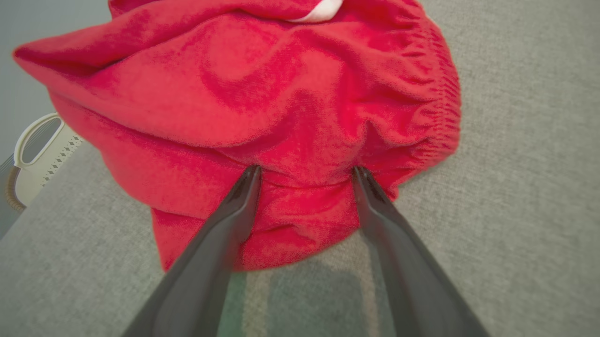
range to the red cloth located at column 262, row 92 (mm): 95
estimated 3D distance, the red cloth located at column 262, row 92 to the spot at column 304, row 253 (mm): 66
range the spot at column 360, row 201 to the spot at column 468, row 165 (mm): 50
camera-to-spot at column 197, row 256 distance (mm): 64
measured distance the spot at column 197, row 256 to the spot at column 168, row 237 (mm): 37
distance to the spot at column 360, row 201 minus distance to the spot at column 197, row 253 (mm): 22
true distance the spot at column 197, row 253 to the spot at column 427, row 30 (mm): 121
the spot at column 304, row 253 depth from viewpoint (mm): 86
